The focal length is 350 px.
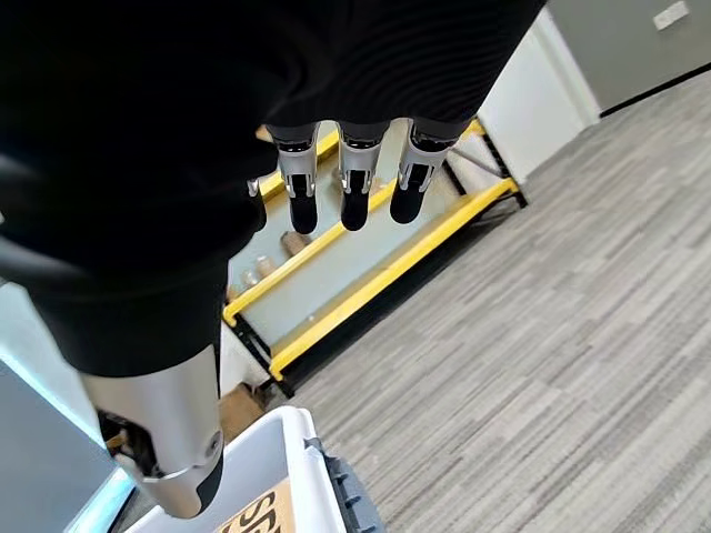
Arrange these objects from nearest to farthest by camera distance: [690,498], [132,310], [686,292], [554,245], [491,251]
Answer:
[132,310], [690,498], [686,292], [554,245], [491,251]

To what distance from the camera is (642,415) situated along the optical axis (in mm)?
559

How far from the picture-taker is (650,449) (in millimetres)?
510

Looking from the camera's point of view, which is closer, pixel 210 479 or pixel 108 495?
pixel 210 479

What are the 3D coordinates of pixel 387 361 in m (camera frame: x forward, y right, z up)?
(1.214, 0.168, -0.270)

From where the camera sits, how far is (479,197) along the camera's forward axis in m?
1.587

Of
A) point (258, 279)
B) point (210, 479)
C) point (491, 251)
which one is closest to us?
point (210, 479)

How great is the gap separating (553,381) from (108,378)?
2.761 feet

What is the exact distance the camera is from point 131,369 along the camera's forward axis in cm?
6.0

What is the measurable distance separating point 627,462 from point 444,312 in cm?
75.3

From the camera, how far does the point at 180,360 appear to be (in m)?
0.063

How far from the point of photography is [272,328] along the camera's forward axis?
5.708ft

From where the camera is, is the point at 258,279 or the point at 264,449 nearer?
the point at 264,449

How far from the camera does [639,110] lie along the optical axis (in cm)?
171.3

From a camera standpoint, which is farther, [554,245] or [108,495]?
[108,495]

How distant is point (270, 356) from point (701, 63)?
236.0cm

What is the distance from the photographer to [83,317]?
53 millimetres

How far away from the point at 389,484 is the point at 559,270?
0.765 meters

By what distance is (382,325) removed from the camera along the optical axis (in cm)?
150.1

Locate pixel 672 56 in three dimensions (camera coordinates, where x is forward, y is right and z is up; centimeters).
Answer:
(161.9, 157.9, 107.7)

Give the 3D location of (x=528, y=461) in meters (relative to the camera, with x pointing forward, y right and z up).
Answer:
(0.618, 0.333, -0.312)

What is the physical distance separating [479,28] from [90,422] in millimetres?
1984

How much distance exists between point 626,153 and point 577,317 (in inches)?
40.14
